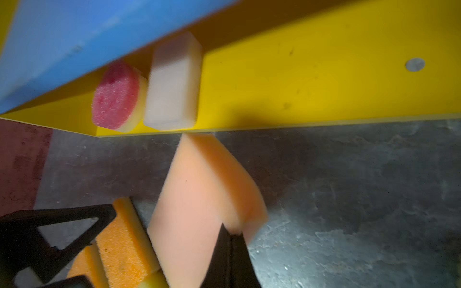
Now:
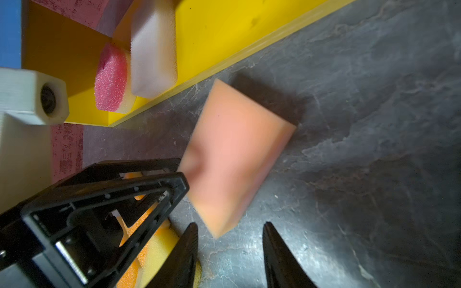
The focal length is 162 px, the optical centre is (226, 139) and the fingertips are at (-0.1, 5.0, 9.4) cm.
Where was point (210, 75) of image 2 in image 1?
[230, 130]
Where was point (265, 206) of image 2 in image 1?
[274, 275]
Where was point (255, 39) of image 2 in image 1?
[284, 121]
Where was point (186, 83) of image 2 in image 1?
[204, 129]
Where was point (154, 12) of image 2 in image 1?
[185, 57]
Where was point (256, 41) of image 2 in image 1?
[286, 123]
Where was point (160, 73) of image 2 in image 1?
[182, 117]
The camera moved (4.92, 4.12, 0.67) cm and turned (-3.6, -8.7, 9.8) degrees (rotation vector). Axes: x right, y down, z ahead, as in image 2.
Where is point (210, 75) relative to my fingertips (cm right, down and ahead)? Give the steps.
Match in image 1: (230, 130)
Lens distortion: small
With the camera's turn undone = (230, 130) rotated by (3.6, 8.7, -9.8) degrees = (252, 117)
Disparity in x = 252 - 210 = 42 px
Pixels from centre = 252 - 226 = 26 px
Depth = (focal length · move right - pixels from centre · move ahead) / disparity = (162 · 4.92 - 26 · 0.67) / 42 = (797.04 - 17.42) / 42 = 779.62 / 42 = 18.6 cm
Right of the camera ≈ -1.9 cm
Down from the camera ≈ -6.9 cm
From the fingertips = (right, down, depth) - fingertips = (-1.9, -6.9, 18.6) - (-0.1, 5.0, 9.4) = (-1.8, -11.9, 9.2) cm
Between the fingers? no
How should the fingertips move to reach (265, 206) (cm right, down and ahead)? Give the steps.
Match in image 1: (274, 275)
Lens distortion: small
With the camera's turn undone = (274, 275) rotated by (3.6, 8.7, -9.8) degrees = (322, 255)
Disparity in x = 322 - 265 = 57 px
Pixels from centre = 322 - 226 = 96 px
Depth = (focal length · move right - pixels from centre · move ahead) / disparity = (162 · 4.92 - 96 · 0.67) / 57 = (797.04 - 64.32) / 57 = 732.72 / 57 = 12.9 cm
Right of the camera ≈ 3.1 cm
Down from the camera ≈ 5.0 cm
From the fingertips = (right, down, depth) - fingertips = (3.1, 5.0, 12.9) - (-0.1, 5.0, 9.4) = (3.2, 0.0, 3.5) cm
Between the fingers? no
